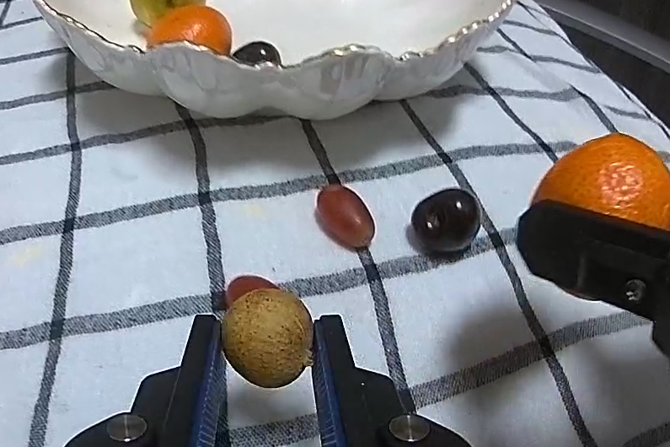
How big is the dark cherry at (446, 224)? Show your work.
Actual size ≈ 2.5 cm
Edge pixels: (446, 189), (446, 253)
Apparent size = 253 − 189 = 64 px
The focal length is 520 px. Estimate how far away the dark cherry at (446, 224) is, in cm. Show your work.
Depth = focal length × actual size ÷ apparent size = 520 × 2.5 ÷ 64 = 20.3 cm
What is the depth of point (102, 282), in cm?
19.8
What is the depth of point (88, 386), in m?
0.166
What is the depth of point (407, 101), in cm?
27.9
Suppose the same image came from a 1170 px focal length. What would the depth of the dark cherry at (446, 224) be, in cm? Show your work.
Depth = focal length × actual size ÷ apparent size = 1170 × 2.5 ÷ 64 = 45.7 cm
